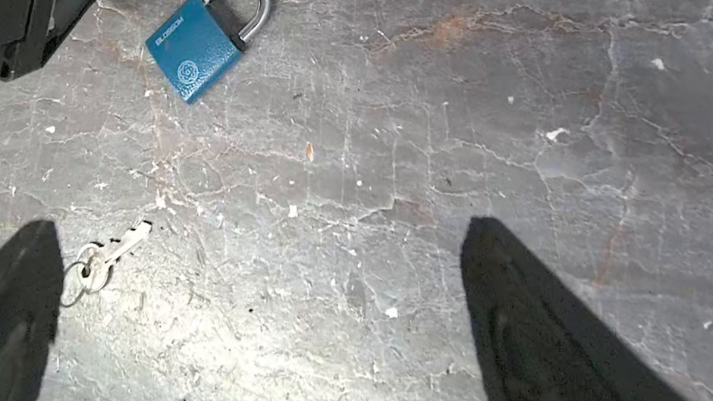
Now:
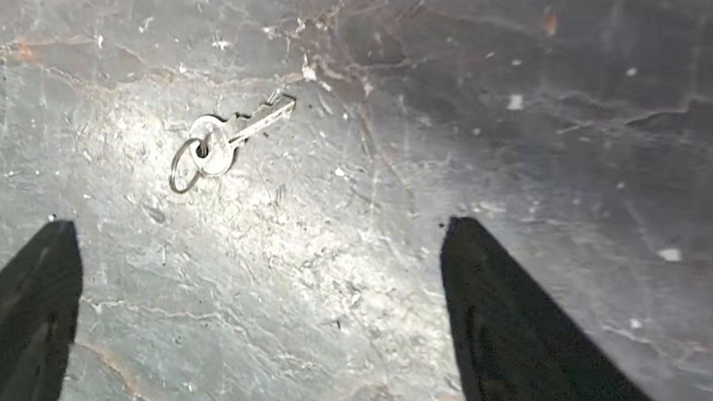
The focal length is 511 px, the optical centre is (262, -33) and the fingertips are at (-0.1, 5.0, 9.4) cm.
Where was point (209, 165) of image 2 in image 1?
[91, 283]
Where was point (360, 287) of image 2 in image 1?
[199, 368]
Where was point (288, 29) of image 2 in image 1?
[146, 170]
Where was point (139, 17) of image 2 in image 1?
[42, 169]
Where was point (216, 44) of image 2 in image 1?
[97, 186]
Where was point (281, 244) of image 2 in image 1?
[143, 341]
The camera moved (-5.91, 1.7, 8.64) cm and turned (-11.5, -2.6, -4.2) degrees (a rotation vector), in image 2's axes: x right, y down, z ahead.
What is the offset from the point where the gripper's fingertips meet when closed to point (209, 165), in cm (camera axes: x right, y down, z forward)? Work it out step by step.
In image 1: (91, 283)
Lens distortion: small
Corrected for the turn = (91, 283) rotated by (11.5, 2.6, 4.2) degrees = (114, 142)
Parallax in x = 114 - 209 = -95 px
Pixels from centre = 114 - 262 = -148 px
Depth = (focal length × move right - pixels from centre × move ahead) / parallax = (511 × (-5.91) - (-148) × 8.64) / (-95) = (-3020.01 - (-1278.72)) / (-95) = -1741.29 / (-95) = 18.3 cm
Right of the camera ≈ -1.9 cm
Down from the camera ≈ 6.7 cm
From the fingertips = (right, down, depth) - fingertips = (-1.9, 6.7, 18.3) - (-0.1, 5.0, 9.4) = (-1.8, 1.7, 8.9) cm
If I closed now, would that point be between the fingertips? no
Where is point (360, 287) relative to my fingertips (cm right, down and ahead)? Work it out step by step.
In image 1: (199, 368)
Lens distortion: small
Corrected for the turn = (199, 368) rotated by (11.5, 2.6, 4.2) degrees = (206, 218)
Parallax in x = 206 - 360 = -154 px
Pixels from centre = 206 - 262 = -56 px
Depth = (focal length × move right - pixels from centre × move ahead) / parallax = (511 × (-5.91) - (-56) × 8.64) / (-154) = (-3020.01 - (-483.84)) / (-154) = -2536.17 / (-154) = 16.5 cm
Right of the camera ≈ 3.2 cm
Down from the camera ≈ 9.7 cm
From the fingertips = (right, down, depth) - fingertips = (3.2, 9.7, 16.5) - (-0.1, 5.0, 9.4) = (3.3, 4.7, 7.1) cm
If I closed now, would that point be between the fingertips? no
